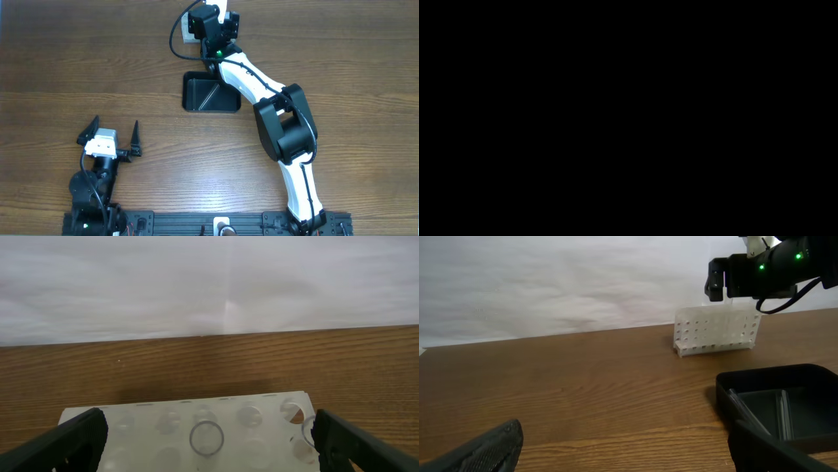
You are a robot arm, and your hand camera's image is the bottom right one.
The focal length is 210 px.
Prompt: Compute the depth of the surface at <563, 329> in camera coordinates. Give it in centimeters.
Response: 62.0 centimeters

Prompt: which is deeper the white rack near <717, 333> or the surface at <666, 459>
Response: The white rack near <717, 333>

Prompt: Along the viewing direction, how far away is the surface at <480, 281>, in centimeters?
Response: 52.9 centimeters

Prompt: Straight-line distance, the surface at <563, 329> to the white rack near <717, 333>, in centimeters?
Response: 41.2 centimeters

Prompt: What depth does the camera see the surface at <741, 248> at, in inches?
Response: 22.0 inches

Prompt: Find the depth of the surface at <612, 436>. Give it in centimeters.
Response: 30.2 centimeters

